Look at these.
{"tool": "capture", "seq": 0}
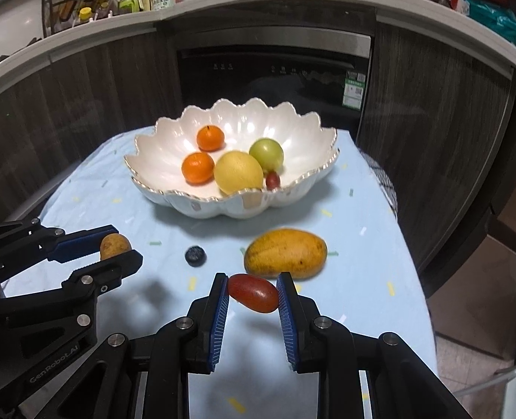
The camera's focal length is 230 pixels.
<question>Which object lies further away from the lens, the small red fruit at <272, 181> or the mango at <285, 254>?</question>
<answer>The small red fruit.</answer>
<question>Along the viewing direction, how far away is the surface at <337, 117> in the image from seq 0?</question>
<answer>48.9 centimeters.</answer>
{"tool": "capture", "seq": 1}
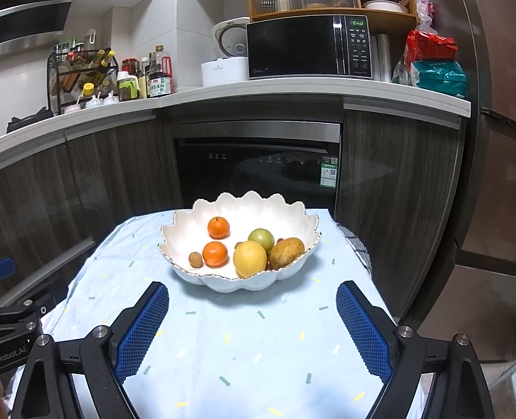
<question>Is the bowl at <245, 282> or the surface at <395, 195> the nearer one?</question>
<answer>The bowl at <245, 282>.</answer>
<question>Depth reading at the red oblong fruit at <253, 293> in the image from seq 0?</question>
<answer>11.0 centimeters.</answer>
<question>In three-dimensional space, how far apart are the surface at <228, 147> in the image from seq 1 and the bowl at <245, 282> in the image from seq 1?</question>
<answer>51.6 centimeters.</answer>
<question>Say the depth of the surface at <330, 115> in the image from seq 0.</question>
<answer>49.7 centimeters.</answer>
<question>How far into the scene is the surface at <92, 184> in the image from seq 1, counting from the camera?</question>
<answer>57.7 centimeters.</answer>
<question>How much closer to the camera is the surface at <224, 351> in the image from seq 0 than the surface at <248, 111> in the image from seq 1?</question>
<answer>46.9 centimeters.</answer>
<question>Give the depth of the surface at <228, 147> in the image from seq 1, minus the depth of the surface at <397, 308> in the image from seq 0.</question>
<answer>53.7 centimeters.</answer>
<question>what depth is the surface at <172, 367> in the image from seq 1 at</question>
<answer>21.7 centimeters.</answer>
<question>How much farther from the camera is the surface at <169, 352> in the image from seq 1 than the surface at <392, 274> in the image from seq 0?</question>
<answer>3.8 centimeters.</answer>
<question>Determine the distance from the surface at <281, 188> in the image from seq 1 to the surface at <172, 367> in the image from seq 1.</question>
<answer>55.8 centimeters.</answer>
